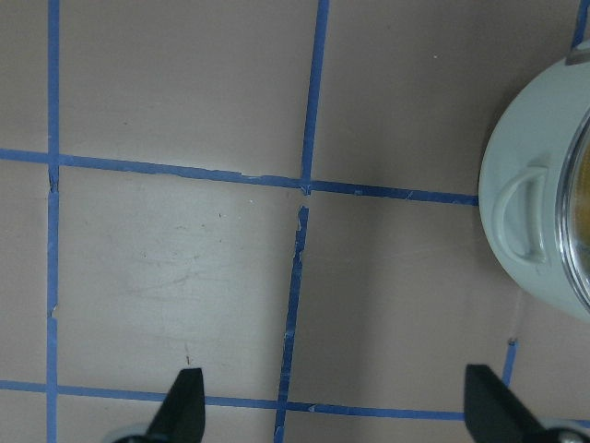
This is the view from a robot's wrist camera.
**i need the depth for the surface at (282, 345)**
444 mm

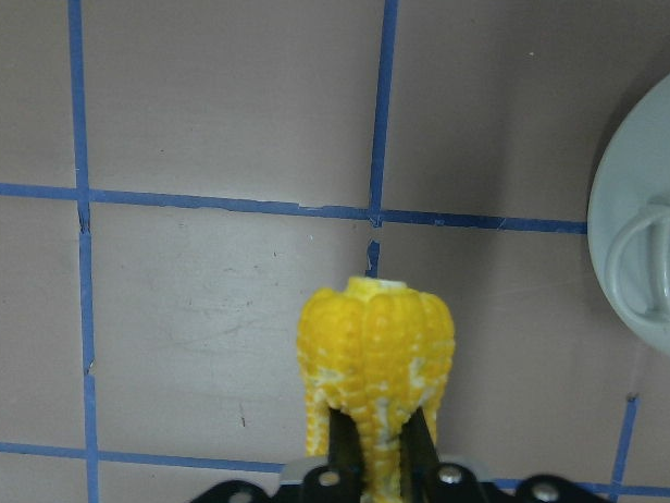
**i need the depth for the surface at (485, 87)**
388 mm

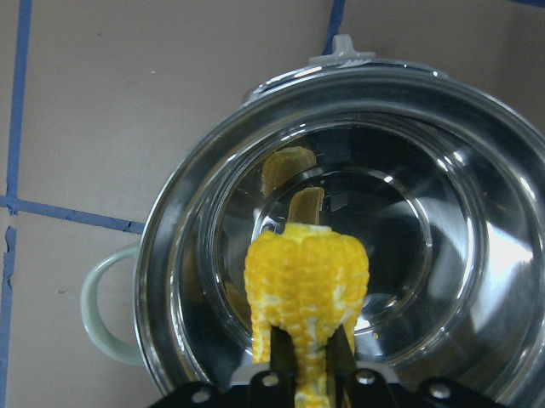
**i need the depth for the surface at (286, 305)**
138 mm

